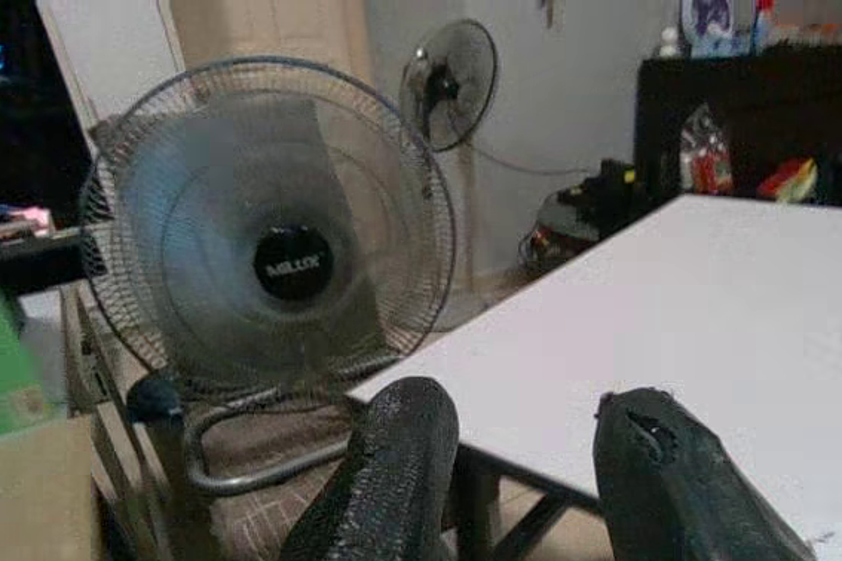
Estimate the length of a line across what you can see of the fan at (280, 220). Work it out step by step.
Physical span ≈ 43.7 cm
Endpoints: (111, 326), (418, 135)
Span in pixels = sqrt((418 - 111)^2 + (326 - 135)^2) = 362 px
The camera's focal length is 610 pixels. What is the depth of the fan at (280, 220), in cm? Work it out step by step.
Distance from the camera = focal length * physical span / span in pixels = 610 * 43.7 / 362 = 73.6 cm
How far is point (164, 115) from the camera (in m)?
0.673
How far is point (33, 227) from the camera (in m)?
0.875
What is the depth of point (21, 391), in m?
0.464
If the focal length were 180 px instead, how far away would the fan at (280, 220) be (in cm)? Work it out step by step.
Distance from the camera = focal length * physical span / span in pixels = 180 * 43.7 / 362 = 21.7 cm
